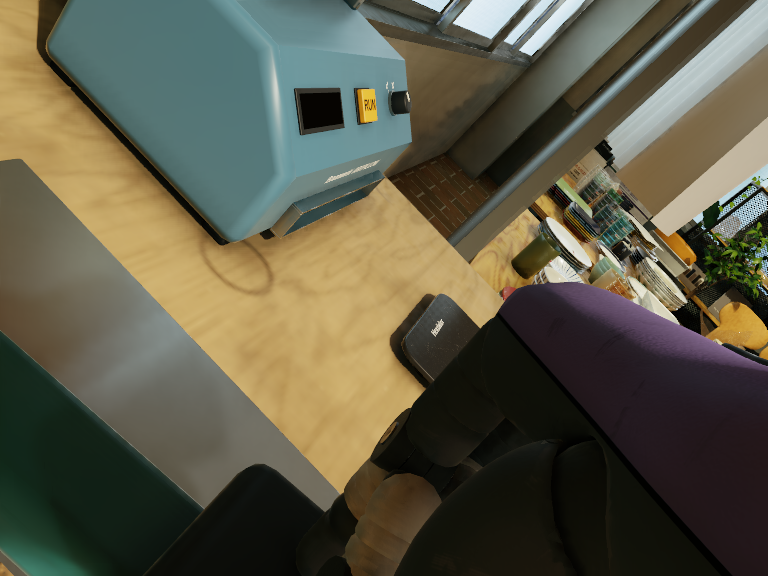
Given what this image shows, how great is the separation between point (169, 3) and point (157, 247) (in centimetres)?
17.2

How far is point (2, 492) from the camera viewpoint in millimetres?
157

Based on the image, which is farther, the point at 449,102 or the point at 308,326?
the point at 449,102

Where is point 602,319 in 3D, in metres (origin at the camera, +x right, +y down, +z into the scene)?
(0.035, 0.005, 0.100)

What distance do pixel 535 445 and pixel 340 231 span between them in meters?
0.60

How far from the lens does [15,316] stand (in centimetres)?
27.1

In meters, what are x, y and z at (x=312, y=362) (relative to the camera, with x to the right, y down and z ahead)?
(-0.055, 0.058, 0.489)

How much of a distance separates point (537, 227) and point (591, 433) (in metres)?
2.11

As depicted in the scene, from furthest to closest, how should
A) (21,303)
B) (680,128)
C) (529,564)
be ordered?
(680,128)
(21,303)
(529,564)

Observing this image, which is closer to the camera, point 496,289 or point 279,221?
point 279,221

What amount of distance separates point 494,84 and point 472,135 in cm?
94.1

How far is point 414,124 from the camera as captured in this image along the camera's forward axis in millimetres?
2904

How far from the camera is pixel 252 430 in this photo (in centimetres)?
32.2

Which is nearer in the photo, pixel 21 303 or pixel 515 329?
pixel 515 329

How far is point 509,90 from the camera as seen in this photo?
4.71m

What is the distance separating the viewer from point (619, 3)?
432.0 cm

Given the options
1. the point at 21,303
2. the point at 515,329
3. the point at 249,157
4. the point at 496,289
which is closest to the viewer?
the point at 515,329

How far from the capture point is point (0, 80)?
454 millimetres

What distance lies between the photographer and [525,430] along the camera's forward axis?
10.9 centimetres

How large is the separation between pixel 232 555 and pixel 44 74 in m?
0.47

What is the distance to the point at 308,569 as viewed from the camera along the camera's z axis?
156mm

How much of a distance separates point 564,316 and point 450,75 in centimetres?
267.9

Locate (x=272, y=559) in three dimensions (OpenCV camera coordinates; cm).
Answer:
(-2.8, 6.9, 16.0)
